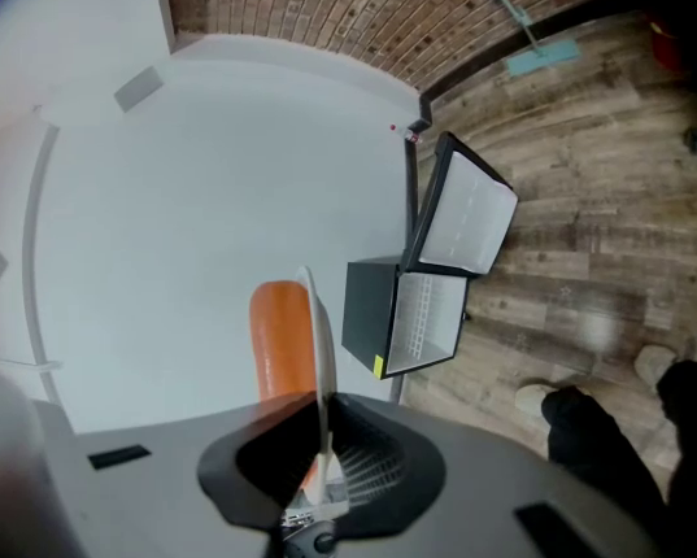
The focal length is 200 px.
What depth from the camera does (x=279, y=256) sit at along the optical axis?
0.80m

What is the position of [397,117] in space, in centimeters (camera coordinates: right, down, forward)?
(29.8, -93.0, 95.5)

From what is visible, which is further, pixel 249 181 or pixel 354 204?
pixel 354 204

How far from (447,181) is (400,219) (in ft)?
1.92

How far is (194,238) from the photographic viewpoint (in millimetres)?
640

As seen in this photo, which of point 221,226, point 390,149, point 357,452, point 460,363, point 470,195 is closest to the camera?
point 357,452

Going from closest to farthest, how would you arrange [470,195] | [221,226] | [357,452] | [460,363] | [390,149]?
[357,452], [470,195], [221,226], [460,363], [390,149]

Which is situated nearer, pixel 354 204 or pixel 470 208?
pixel 470 208

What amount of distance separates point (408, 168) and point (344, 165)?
0.43 meters

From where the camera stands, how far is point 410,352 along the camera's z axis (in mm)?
825

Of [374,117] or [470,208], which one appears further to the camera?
[374,117]

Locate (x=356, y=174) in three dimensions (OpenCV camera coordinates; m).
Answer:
(0.046, -0.532, 0.944)

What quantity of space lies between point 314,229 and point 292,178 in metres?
0.25

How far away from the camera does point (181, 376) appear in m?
0.62

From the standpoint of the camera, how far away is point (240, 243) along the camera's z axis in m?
0.73

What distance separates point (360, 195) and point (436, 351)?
2.792 feet

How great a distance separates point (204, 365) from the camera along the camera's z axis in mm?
671

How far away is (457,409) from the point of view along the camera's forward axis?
2.709 feet

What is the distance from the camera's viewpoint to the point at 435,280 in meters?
0.90

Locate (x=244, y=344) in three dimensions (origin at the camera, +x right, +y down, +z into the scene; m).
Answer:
(-0.447, 0.283, 0.750)

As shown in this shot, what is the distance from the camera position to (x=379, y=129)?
3.285 feet

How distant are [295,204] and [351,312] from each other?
0.54 meters

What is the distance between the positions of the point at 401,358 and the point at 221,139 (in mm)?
1215
